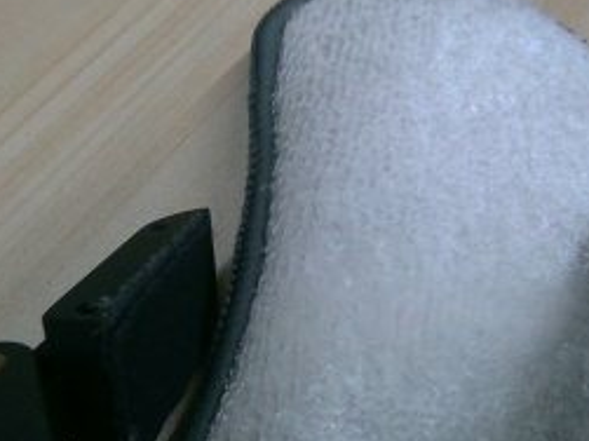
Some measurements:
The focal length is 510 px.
Where in the image do you see the white fleecy insole, and how far from the camera (in cm)? Write 'can't see it' for anything that's not in the picture.
(449, 266), 9.1 cm
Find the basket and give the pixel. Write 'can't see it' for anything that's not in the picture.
can't see it
